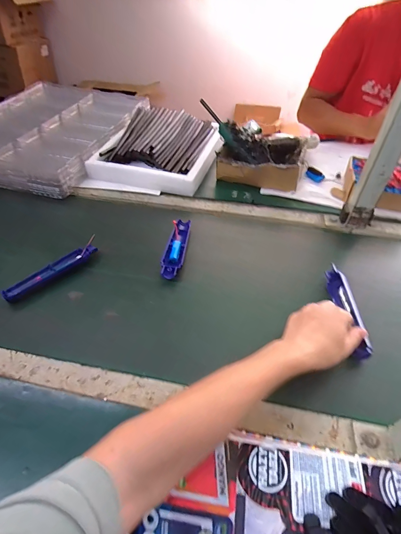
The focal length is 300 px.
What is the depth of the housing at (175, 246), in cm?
58.8
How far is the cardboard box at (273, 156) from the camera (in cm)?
78.1
